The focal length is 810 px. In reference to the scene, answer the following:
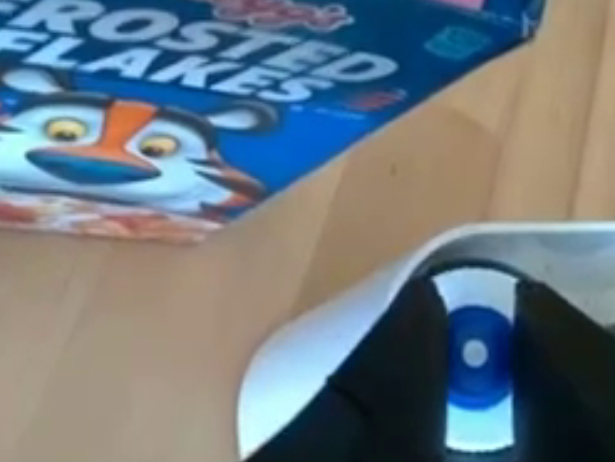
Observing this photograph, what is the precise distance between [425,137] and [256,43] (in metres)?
0.140

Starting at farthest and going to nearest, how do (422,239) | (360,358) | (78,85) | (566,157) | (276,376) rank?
(566,157) > (422,239) > (276,376) > (78,85) > (360,358)

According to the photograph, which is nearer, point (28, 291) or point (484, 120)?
point (28, 291)

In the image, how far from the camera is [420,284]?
10.3 cm

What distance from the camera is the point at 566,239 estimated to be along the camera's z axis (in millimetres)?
145

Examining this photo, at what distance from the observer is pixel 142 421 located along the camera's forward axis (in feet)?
0.615

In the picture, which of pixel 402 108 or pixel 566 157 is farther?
pixel 566 157

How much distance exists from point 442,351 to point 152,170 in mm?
77

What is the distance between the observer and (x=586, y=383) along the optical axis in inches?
2.88

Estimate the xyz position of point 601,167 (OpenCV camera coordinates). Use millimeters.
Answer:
(101, -22, 266)

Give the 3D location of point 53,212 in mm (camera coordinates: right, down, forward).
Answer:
(-51, -4, 170)

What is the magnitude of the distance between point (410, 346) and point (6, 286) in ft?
0.405

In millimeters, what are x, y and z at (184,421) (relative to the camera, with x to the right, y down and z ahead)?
(-27, 43, 191)

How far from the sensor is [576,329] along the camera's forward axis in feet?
0.282

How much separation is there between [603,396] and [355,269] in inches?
5.83

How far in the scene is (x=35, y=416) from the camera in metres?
0.179

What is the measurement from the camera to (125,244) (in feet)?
0.632

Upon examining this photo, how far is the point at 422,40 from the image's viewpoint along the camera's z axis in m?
0.101

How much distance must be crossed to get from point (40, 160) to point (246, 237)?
0.073 meters

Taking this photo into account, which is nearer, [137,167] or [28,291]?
[137,167]

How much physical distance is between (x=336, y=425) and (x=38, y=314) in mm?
130

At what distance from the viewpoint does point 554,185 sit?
0.838 ft

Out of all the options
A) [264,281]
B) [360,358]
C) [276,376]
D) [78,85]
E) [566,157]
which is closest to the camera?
[360,358]
